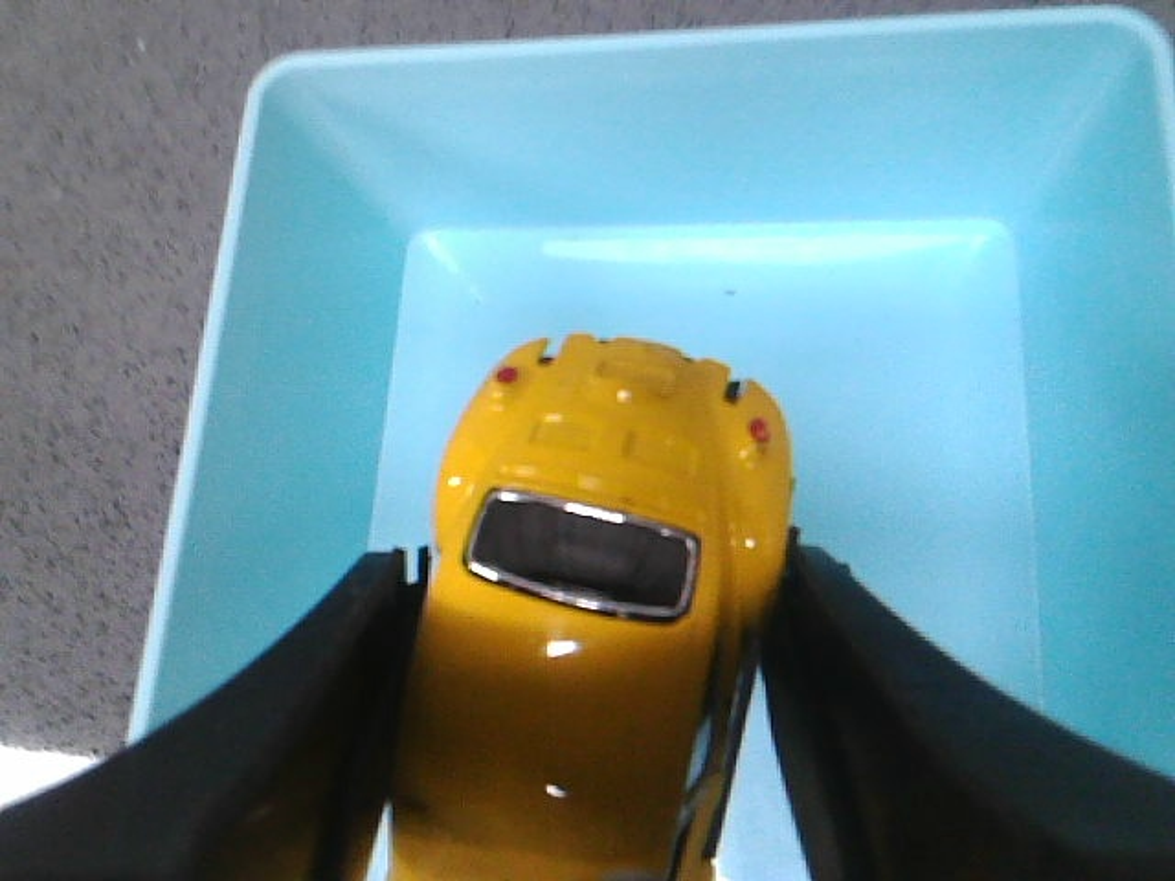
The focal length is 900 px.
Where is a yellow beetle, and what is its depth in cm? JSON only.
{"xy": [588, 716], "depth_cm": 9.7}
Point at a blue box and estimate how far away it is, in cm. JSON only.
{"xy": [311, 239], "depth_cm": 28.2}
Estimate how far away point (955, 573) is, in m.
0.288
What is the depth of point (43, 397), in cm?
36.5
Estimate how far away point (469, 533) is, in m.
0.103
